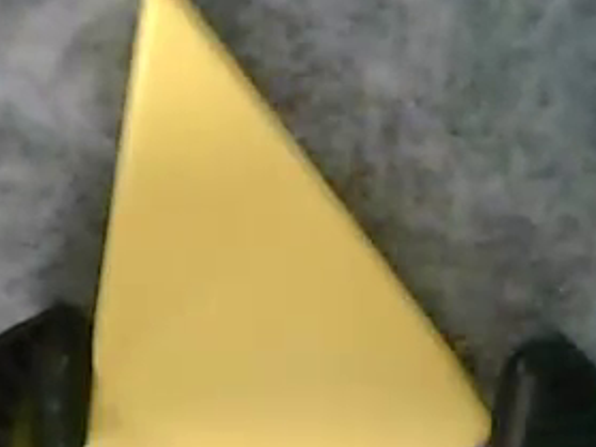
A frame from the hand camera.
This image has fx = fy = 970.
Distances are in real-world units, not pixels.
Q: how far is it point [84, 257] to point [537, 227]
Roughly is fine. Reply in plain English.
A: Estimated: 51 mm.
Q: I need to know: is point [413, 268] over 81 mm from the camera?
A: Yep
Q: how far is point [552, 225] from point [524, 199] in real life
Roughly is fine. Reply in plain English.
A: Best guess: 5 mm.
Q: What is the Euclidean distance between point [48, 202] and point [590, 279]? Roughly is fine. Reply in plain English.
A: My estimate is 62 mm.
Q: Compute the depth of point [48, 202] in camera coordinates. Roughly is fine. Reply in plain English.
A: The depth is 106 mm.
